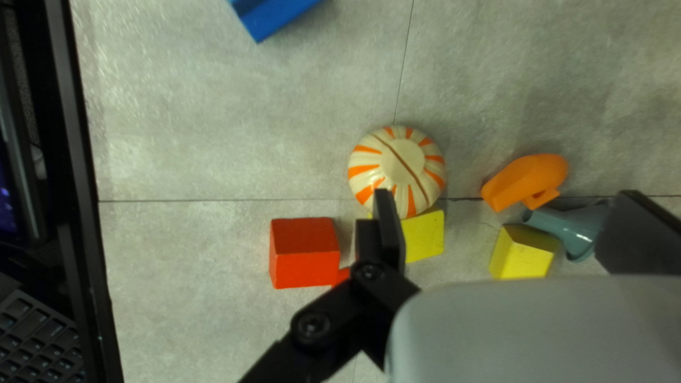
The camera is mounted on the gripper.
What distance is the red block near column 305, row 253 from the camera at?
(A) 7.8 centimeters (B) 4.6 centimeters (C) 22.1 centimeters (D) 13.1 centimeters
C
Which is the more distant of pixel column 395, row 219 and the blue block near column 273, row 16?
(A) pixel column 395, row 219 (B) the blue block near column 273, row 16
B
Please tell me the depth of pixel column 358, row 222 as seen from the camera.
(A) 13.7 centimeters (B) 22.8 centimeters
A
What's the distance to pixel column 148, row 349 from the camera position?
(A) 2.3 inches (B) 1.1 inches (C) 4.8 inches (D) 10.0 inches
D
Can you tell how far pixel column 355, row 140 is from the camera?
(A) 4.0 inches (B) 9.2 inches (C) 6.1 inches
B
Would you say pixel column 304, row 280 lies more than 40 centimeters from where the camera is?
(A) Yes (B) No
B
